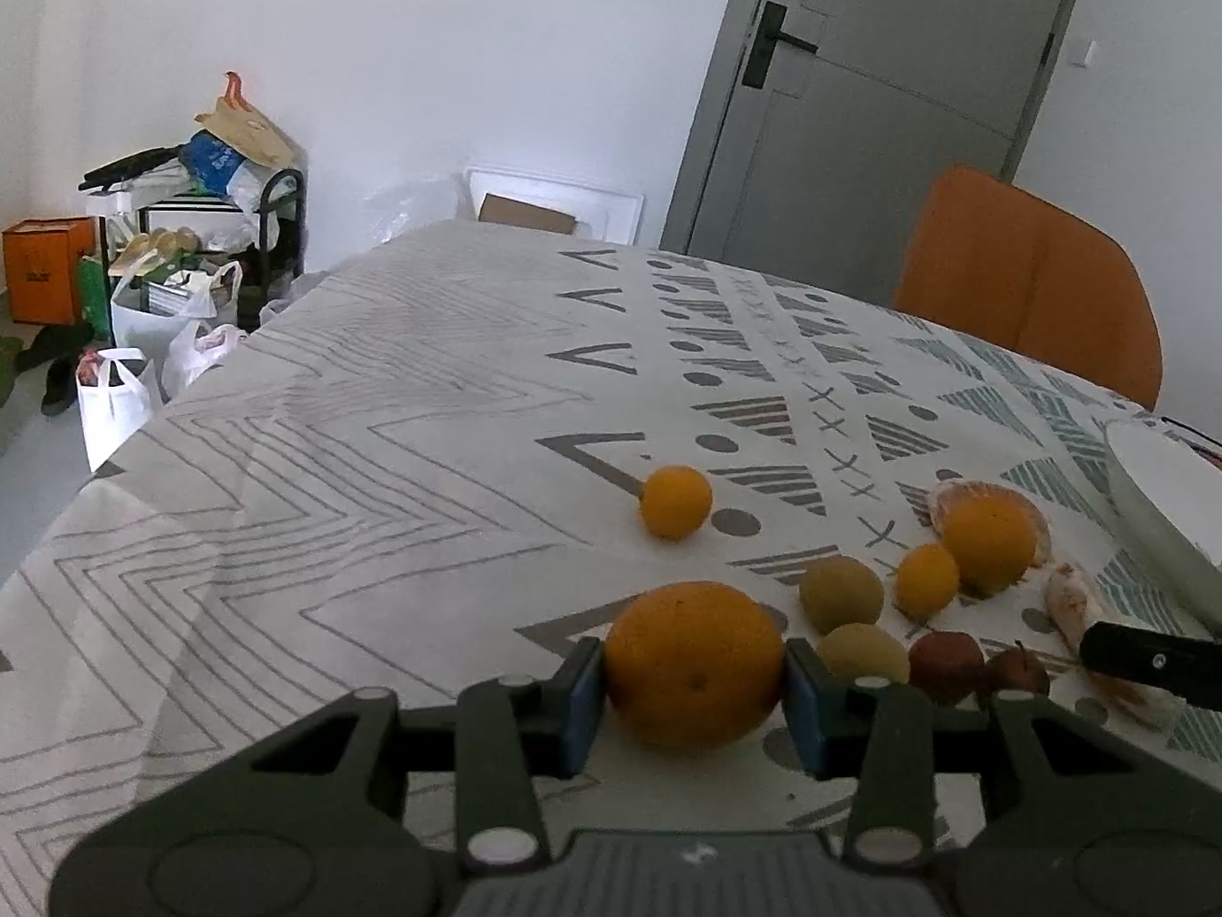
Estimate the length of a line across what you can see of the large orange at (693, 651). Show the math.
Physical size ≈ 3.9 cm
Opposite edges: (693, 581), (693, 751)
Size in pixels = 751 - 581 = 170 px
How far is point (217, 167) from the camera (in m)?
1.144
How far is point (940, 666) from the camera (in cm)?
18.6
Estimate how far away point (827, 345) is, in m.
0.412
